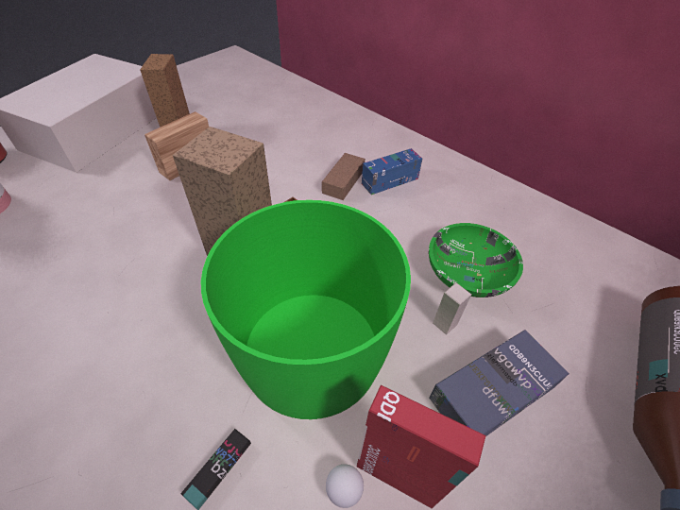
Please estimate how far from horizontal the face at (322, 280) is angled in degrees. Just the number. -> 83
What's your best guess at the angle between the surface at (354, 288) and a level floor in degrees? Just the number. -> 83
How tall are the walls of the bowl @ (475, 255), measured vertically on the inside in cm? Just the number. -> 3
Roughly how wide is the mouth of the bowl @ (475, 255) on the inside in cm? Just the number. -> 9
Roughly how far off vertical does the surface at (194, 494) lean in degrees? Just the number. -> 90
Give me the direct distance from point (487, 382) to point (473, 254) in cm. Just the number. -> 17
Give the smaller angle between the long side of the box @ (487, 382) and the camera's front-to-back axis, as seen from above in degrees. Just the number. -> 58
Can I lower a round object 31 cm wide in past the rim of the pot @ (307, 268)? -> no
